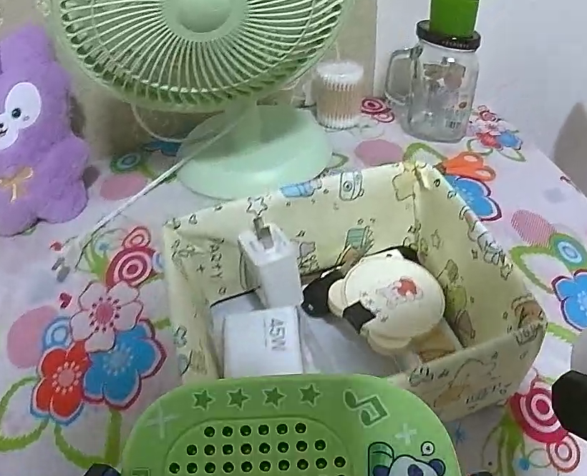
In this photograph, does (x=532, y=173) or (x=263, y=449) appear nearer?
(x=263, y=449)

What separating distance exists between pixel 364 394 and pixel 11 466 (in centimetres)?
30.3

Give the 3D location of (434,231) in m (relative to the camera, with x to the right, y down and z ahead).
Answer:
(0.102, -0.007, 0.312)

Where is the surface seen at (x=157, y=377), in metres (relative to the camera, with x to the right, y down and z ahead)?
(-0.102, 0.100, 0.304)

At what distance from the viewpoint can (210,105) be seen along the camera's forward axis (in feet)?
1.166

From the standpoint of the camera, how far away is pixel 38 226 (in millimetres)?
450

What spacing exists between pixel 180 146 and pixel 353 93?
0.210 meters

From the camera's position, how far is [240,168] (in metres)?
0.450

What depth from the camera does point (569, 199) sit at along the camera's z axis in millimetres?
443

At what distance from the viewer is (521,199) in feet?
1.436

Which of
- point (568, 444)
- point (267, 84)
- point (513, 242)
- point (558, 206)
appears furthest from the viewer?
point (558, 206)

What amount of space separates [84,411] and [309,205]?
0.225 meters

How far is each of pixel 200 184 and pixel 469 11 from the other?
34.4 cm

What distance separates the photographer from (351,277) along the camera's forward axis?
0.310 meters

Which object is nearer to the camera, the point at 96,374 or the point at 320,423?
the point at 320,423

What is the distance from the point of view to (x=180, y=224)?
0.282 metres

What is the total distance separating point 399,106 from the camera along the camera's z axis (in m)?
0.528
